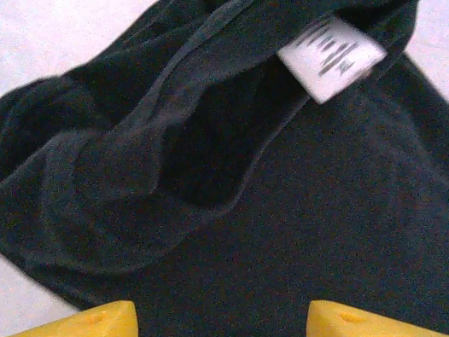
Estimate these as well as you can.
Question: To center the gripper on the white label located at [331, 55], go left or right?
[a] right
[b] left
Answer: [a] right

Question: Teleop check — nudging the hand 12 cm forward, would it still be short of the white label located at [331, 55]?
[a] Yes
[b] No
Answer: [b] No

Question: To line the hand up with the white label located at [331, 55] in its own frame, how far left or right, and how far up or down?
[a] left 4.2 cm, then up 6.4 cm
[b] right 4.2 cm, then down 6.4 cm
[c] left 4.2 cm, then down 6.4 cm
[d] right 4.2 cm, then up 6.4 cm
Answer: [d] right 4.2 cm, then up 6.4 cm

